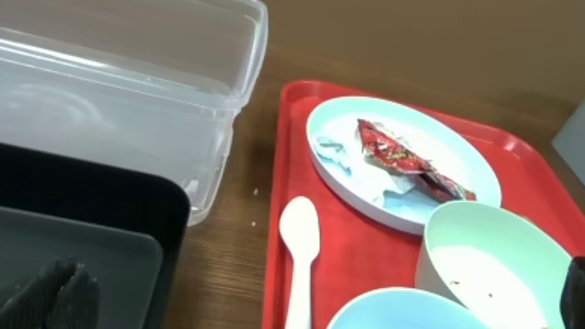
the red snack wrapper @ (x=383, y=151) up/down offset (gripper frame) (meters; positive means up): -0.133
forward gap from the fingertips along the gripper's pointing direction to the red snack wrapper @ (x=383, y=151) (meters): 0.271
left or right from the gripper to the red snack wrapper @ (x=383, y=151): right
